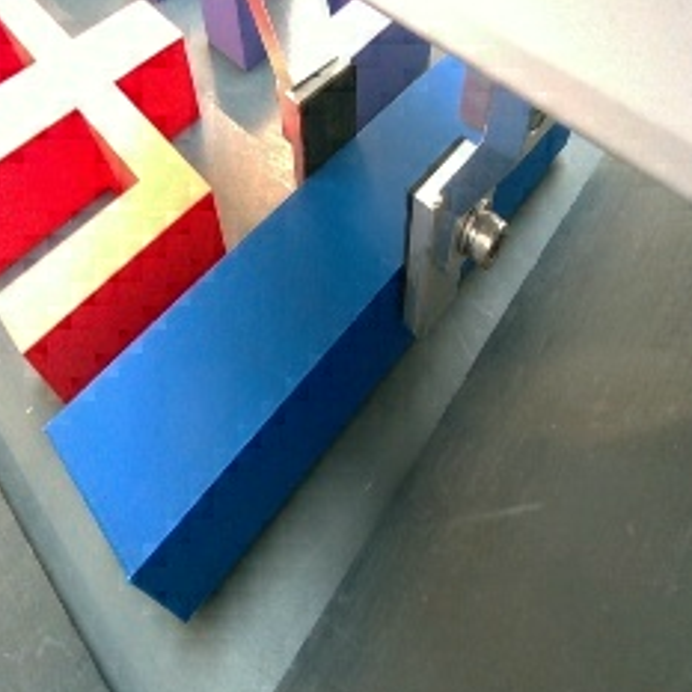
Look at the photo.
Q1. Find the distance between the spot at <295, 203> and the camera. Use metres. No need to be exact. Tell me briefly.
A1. Estimated at 0.13m.

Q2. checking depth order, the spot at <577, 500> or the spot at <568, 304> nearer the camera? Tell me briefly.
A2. Should be the spot at <577, 500>.

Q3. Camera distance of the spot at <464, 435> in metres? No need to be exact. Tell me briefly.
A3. 0.13m.

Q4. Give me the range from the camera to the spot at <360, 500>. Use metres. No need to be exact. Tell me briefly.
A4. Roughly 0.14m from the viewpoint.

